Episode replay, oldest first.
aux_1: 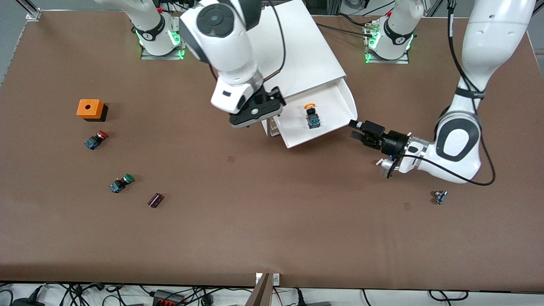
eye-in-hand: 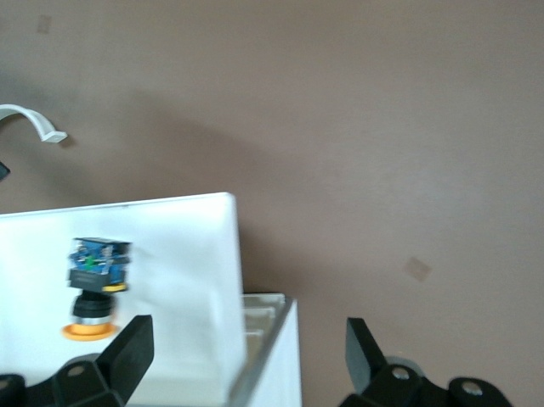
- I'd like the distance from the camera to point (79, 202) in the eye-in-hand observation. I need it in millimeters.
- I'd estimate 528 mm.
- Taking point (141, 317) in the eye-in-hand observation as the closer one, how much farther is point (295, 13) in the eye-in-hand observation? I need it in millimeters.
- Approximately 329 mm.
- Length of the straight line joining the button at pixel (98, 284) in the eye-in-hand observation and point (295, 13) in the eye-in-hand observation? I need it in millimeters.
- They're about 438 mm apart.
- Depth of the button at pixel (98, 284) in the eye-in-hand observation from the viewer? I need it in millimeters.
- It's roughly 255 mm from the lens.
